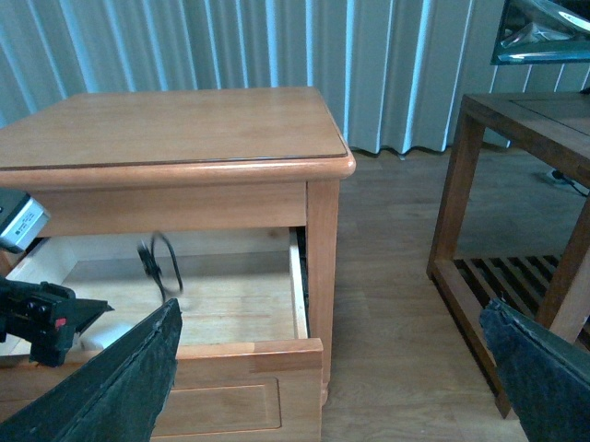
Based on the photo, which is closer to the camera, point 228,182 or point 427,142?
point 228,182

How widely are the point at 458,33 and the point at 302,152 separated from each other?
1313 millimetres

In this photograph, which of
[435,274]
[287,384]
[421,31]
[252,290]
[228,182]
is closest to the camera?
[287,384]

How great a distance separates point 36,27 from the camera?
131.1 centimetres

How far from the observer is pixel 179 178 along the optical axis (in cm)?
39.8

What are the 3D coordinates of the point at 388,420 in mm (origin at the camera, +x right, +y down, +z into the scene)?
(165, 347, 648)

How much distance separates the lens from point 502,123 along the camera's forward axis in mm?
622

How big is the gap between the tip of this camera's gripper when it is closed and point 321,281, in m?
0.400

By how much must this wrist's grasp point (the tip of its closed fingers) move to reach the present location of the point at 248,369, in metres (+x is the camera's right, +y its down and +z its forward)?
(-0.047, 0.096, 0.199)

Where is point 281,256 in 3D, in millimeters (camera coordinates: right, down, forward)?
(-22, 48, 572)

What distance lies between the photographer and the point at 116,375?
0.231 feet

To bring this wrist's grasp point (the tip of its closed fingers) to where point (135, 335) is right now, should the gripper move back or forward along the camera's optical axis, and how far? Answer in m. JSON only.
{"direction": "back", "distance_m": 0.019}

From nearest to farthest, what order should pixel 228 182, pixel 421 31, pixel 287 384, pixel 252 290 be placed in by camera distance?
pixel 287 384 → pixel 228 182 → pixel 252 290 → pixel 421 31

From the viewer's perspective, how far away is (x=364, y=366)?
74.4 cm

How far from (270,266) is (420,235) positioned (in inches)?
28.42

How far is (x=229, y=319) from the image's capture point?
465 mm

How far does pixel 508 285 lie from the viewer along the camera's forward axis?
33.44 inches

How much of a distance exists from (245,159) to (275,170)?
0.035 meters

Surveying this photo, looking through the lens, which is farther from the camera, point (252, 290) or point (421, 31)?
point (421, 31)

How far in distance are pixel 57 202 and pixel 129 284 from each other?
158 millimetres

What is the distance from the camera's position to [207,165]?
0.399 m

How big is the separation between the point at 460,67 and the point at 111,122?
4.638 ft

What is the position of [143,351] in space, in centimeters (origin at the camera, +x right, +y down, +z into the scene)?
(-3.3, 2.7, 7.9)

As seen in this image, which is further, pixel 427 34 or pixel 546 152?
pixel 427 34

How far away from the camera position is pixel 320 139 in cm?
45.5

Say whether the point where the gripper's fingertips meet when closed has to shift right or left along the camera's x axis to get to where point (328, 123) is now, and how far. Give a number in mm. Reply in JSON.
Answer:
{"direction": "right", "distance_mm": 38}

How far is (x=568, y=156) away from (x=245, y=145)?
0.421 meters
